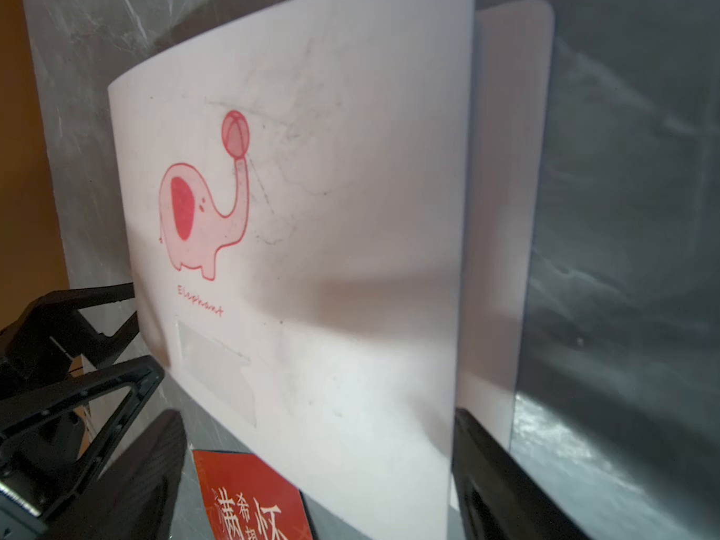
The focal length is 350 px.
Input: Right or left: which way to slide the gripper toward the red MONEY card located at (255, 511)?
Output: left
Input: How far should I advance the hand so its fingertips are level with the red MONEY card located at (255, 511)?
Output: 6.4 cm
Input: Which vertical adjustment, up or down in the camera picture, aims the jaws straight at the red MONEY card located at (255, 511)?
Output: down
